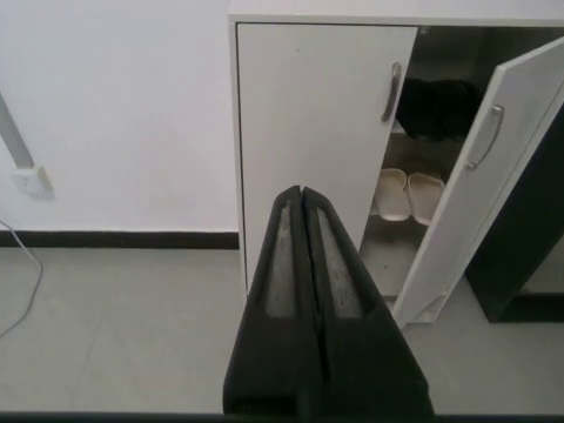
**Question:** If you measured straight from the black slippers near column 438, row 108 to the white slippers near column 411, row 193 with a ruler, what would you get? Give it in mm. Just the number.
**Answer:** 228

**Question:** whats closer to the camera the white slippers near column 411, row 193 or the black slippers near column 438, row 108
**Answer:** black slippers

**Question:** Give me the depth of the surface at column 31, row 147. Give it in mm. Just the number.
**Answer:** 1022

**Question:** i need the depth for the surface at column 535, row 282
Give it in mm. Just the number.
**Answer:** 1039

